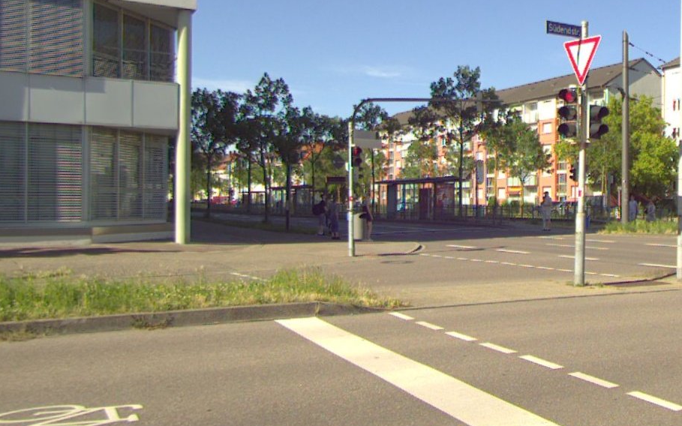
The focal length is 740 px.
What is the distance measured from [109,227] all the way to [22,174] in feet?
8.60

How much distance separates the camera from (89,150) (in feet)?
74.8

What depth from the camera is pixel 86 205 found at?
2270 centimetres

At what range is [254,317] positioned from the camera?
8.51m

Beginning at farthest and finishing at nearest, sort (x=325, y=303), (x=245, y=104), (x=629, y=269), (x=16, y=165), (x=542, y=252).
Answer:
(x=245, y=104) → (x=16, y=165) → (x=542, y=252) → (x=629, y=269) → (x=325, y=303)

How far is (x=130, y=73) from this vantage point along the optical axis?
22.7m

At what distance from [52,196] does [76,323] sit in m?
15.3

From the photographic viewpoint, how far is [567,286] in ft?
35.6

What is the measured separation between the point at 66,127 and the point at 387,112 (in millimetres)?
35847

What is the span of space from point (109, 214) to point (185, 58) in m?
5.01

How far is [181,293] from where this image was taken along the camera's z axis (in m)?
8.91

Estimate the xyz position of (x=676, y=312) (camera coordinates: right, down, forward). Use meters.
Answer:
(4.05, 1.17, 8.43)

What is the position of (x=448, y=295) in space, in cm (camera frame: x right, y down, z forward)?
(147, 109, 996)

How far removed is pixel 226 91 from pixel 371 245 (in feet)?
59.5

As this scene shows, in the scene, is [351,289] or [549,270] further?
[549,270]

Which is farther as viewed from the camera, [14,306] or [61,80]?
[61,80]

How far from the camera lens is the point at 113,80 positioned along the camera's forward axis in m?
22.6

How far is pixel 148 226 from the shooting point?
81.2 ft

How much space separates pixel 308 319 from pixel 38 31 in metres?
17.0

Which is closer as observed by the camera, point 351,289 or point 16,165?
point 351,289

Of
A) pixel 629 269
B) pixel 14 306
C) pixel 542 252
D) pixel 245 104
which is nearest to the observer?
pixel 14 306

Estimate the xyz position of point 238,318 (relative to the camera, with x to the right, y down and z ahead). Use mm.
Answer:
(-1094, 1131, 8627)

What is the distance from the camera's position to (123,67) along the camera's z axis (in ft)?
91.2
